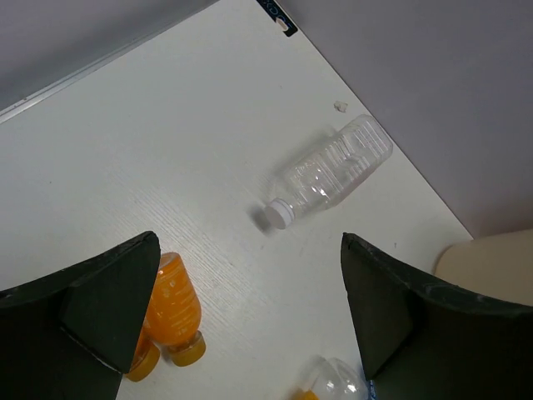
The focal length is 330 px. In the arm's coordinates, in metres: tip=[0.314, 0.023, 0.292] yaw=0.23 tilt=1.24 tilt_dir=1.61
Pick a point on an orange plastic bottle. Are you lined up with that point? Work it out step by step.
Orange plastic bottle: pixel (172, 317)
Going straight down, the gripper lands at: (145, 280)
Gap right in the picture ~ 0.020 m
Gap up in the picture ~ -0.040 m
Picture right, in the arm's axes = (cos(yaw), sin(yaw)) = (cos(0.23), sin(0.23)) = (0.974, 0.228)
Picture up, in the arm's axes = (-sin(yaw), cos(yaw)) = (-0.228, 0.974)
Move = gap right * picture right + gap up * picture up = 0.020 * (0.974, 0.228) + (-0.040) * (-0.228, 0.974) = (0.029, -0.034) m
Target = tip + move = (0.314, 0.023) + (0.029, -0.034) = (0.343, -0.011) m
Length of the move = sqrt(0.029**2 + (-0.034)**2) = 0.045 m
Lined up (within 0.02 m)? 0.045 >= 0.02, so no
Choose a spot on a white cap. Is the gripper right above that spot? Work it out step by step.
White cap: pixel (278, 212)
Going straight down, the gripper lands at: (145, 280)
Gap right in the picture ~ 0.146 m
Gap up in the picture ~ 0.087 m
Picture right, in the arm's axes = (cos(yaw), sin(yaw)) = (cos(0.23), sin(0.23)) = (0.974, 0.228)
Picture up, in the arm's axes = (-sin(yaw), cos(yaw)) = (-0.228, 0.974)
Move = gap right * picture right + gap up * picture up = 0.146 * (0.974, 0.228) + 0.087 * (-0.228, 0.974) = (0.122, 0.118) m
Target = tip + move = (0.314, 0.023) + (0.122, 0.118) = (0.436, 0.141) m
Length of the move = sqrt(0.122**2 + 0.118**2) = 0.170 m
Lined up (within 0.02 m)? 0.170 >= 0.02, so no
